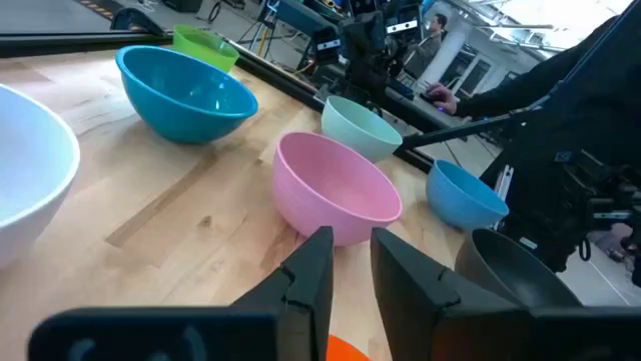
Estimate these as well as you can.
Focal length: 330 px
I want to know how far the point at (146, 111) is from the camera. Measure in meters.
Roughly 0.308 meters from the viewpoint.

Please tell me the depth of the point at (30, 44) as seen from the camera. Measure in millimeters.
Looks like 338 millimeters.

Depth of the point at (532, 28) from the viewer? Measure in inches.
139.4 inches from the camera.

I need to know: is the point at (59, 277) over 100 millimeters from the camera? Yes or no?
Yes.

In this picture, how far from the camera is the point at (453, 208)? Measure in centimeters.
Roughly 50.6 centimeters from the viewpoint.

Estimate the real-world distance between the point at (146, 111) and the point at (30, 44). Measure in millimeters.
It comes to 161 millimeters.

